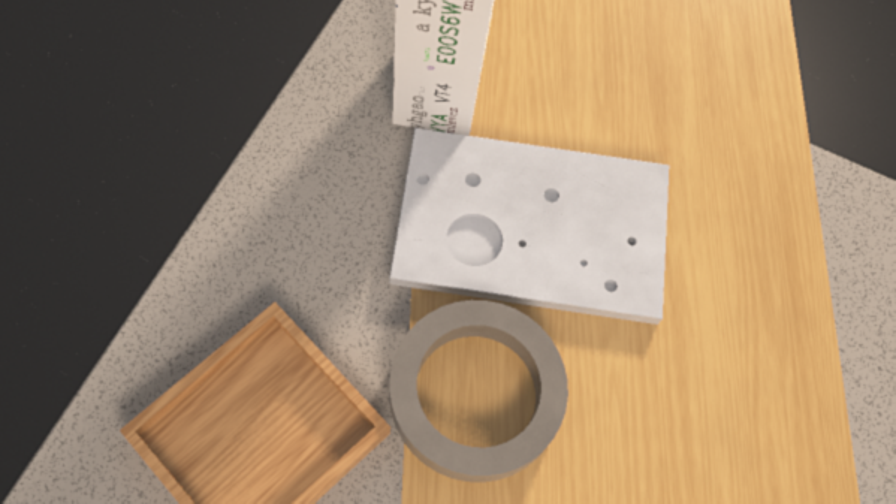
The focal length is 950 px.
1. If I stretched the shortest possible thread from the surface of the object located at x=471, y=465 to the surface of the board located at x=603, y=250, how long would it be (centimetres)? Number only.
1.0
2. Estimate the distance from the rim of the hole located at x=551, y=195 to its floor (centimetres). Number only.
0.4
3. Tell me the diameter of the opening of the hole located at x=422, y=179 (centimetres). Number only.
0.9
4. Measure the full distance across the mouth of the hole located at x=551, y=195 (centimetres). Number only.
1.1
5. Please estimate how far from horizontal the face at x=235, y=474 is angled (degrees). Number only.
0
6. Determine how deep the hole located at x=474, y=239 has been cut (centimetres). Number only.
0.5
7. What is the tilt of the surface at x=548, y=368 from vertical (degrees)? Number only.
89
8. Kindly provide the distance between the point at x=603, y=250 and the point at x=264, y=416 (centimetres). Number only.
24.4
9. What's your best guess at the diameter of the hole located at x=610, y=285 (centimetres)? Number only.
0.9
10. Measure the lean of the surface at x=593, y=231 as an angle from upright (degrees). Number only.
90
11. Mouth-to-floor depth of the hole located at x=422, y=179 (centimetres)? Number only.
0.4
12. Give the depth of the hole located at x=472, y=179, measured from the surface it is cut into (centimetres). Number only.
0.4
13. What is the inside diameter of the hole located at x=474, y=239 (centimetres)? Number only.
3.8
